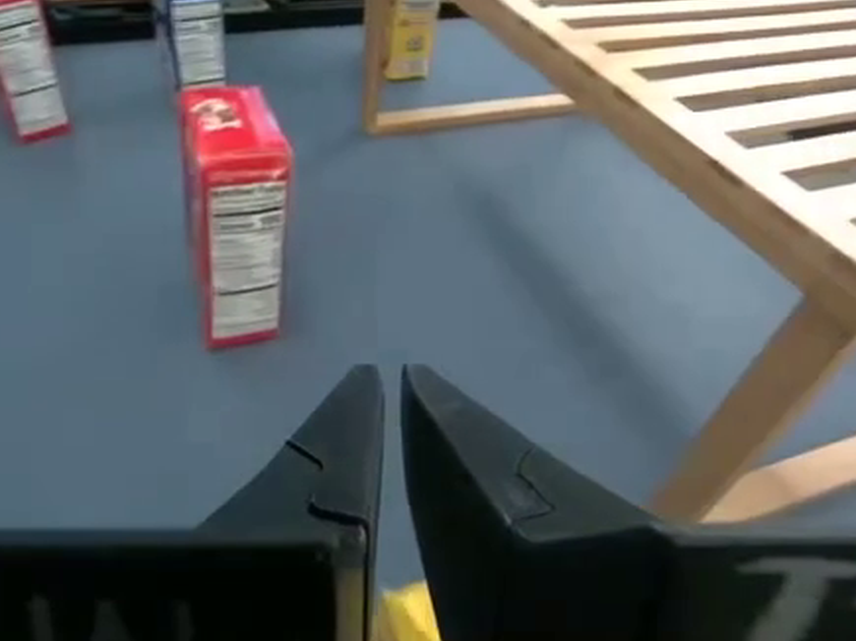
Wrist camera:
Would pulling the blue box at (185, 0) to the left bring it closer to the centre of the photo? No.
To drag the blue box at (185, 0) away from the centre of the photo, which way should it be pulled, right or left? Left.
